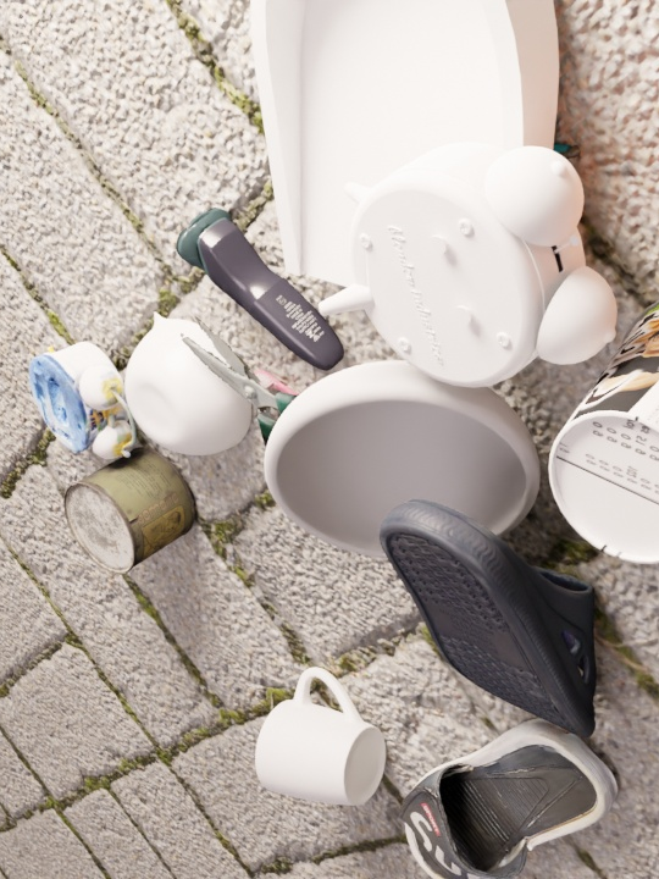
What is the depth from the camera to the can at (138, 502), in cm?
98.6
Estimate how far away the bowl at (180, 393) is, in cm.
89.3
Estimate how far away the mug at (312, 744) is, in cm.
97.7
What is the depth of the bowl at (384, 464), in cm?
73.4
